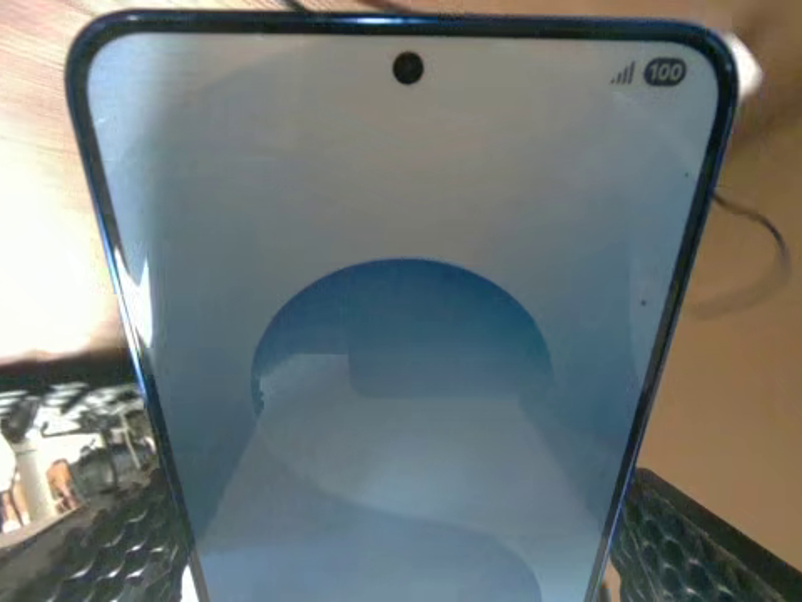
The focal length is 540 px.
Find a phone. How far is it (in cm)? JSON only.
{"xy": [401, 191], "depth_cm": 6.9}
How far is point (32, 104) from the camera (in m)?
0.21
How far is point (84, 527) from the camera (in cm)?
6.7
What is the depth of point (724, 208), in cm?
78.3
